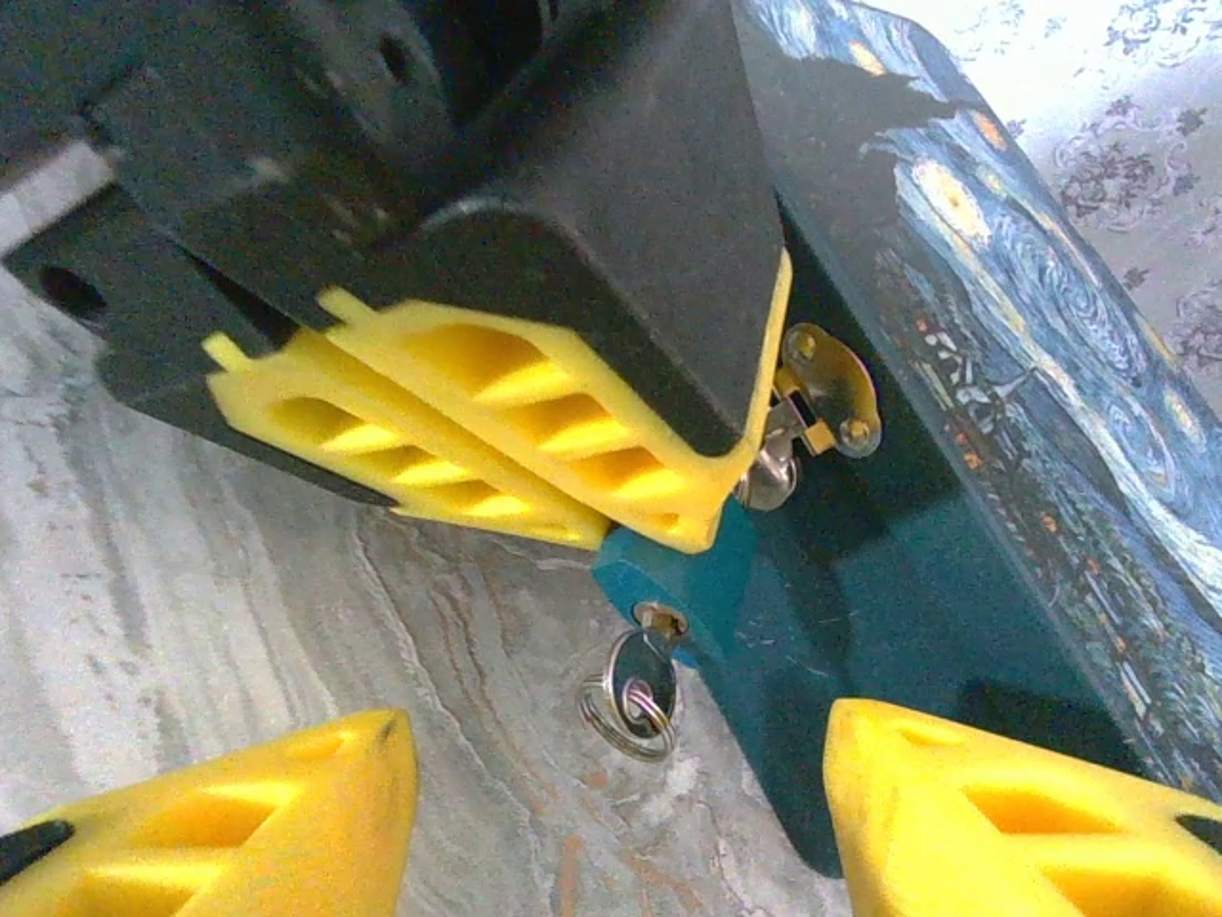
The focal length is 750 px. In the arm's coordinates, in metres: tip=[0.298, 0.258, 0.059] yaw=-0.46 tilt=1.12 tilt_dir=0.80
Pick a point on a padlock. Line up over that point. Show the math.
Padlock: pixel (673, 566)
Where the gripper would land: (486, 796)
Offset right in the image ≈ 0.004 m
Offset up in the image ≈ 0.022 m
Image right, in the arm's axes = (cos(yaw), sin(yaw)) = (cos(-0.46), sin(-0.46)) = (0.896, -0.444)
Image up, in the arm's axes = (-sin(yaw), cos(yaw)) = (0.444, 0.896)
Move = offset right * image right + offset up * image up = 0.004 * (0.896, -0.444) + 0.022 * (0.444, 0.896) = (0.013, 0.018) m
New position = tip + move = (0.298, 0.258) + (0.013, 0.018) = (0.311, 0.276) m
Length of the move = sqrt(0.013^2 + 0.018^2) = 0.022 m
Lined up before the move (within 0.02 m)? 0.022 >= 0.02, so no
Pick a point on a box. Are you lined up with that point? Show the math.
Box: pixel (993, 306)
Where the gripper would land: (486, 796)
Offset right in the image ≈ 0.063 m
Offset up in the image ≈ 0.078 m
Image right, in the arm's axes = (cos(yaw), sin(yaw)) = (cos(-0.46), sin(-0.46)) = (0.896, -0.444)
Image up, in the arm's axes = (-sin(yaw), cos(yaw)) = (0.444, 0.896)
Move = offset right * image right + offset up * image up = 0.063 * (0.896, -0.444) + 0.078 * (0.444, 0.896) = (0.091, 0.042) m
New position = tip + move = (0.298, 0.258) + (0.091, 0.042) = (0.389, 0.300) m
Length of the move = sqrt(0.091^2 + 0.042^2) = 0.100 m
Lined up (within 0.02 m)? 0.100 >= 0.02, so no
